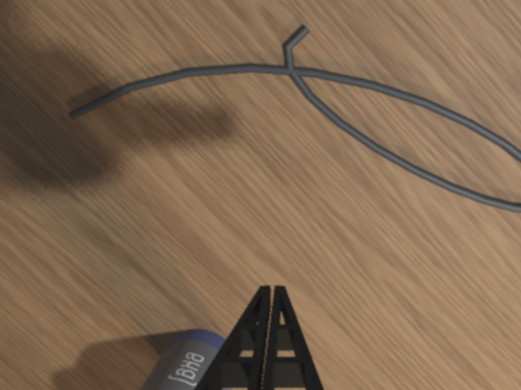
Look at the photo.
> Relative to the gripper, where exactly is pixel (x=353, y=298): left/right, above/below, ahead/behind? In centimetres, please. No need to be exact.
right 5, down 13, forward 18
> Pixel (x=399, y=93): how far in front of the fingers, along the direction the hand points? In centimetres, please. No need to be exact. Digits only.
18
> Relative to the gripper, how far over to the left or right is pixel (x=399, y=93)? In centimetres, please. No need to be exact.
right 7
